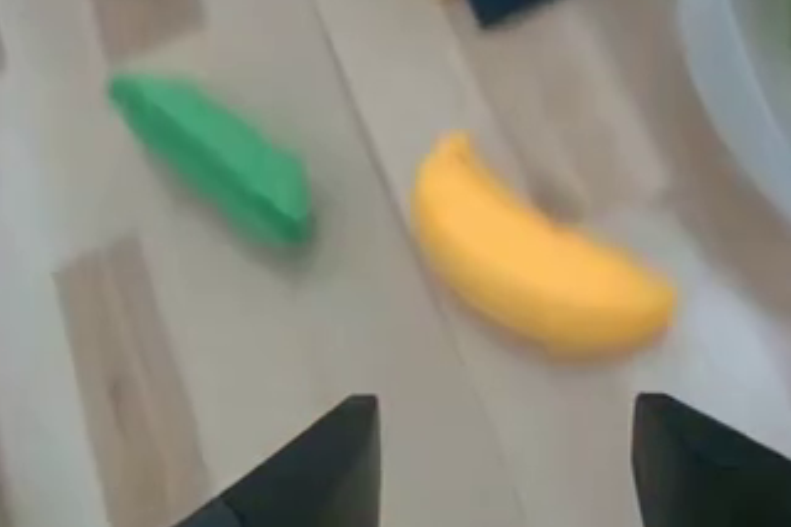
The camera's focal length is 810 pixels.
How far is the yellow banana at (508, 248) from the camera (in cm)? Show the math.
True span ~ 8.7 cm
Endpoints: (415, 181), (639, 344)
Span in pixels = sqrt((639 - 415)**2 + (344 - 181)**2) = 277 px
Depth = focal length * true span / span in pixels = 810 * 8.7 / 277 = 25.4 cm
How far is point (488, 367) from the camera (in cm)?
26.6
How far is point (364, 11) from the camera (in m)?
0.32
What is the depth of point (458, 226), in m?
0.25
